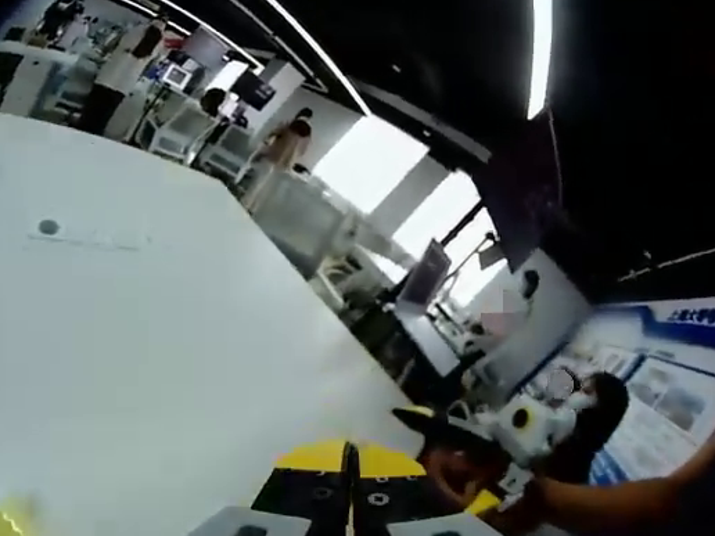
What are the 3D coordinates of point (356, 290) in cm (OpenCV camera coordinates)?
(-0.5, 16.6, 219.4)

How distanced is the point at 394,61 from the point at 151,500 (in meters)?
4.26

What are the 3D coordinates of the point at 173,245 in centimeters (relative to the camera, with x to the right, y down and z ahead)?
(-35.0, -5.2, 48.5)

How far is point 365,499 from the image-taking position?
6.0 cm

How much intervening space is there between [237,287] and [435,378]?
53.4 cm

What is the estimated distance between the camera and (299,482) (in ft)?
0.22

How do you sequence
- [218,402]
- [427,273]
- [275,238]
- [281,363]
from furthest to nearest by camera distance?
[275,238] > [427,273] > [281,363] > [218,402]

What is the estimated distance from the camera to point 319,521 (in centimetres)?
5.1

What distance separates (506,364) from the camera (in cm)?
351.0

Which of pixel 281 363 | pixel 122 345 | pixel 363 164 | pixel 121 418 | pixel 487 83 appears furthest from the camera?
pixel 363 164

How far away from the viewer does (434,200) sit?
4534 mm

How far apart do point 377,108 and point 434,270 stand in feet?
16.11

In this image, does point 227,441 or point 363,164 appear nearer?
point 227,441

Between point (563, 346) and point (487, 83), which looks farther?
point (563, 346)

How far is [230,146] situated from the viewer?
2625 mm

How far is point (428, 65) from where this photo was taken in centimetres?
279.2

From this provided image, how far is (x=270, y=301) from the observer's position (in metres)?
0.60

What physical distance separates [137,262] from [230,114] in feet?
10.96

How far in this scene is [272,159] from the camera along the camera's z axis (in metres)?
3.17

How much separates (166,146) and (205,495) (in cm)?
262.9

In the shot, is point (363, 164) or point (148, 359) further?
point (363, 164)

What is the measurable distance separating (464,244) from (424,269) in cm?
343.8

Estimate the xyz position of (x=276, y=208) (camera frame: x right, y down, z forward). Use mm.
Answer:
(-395, -299, 1392)
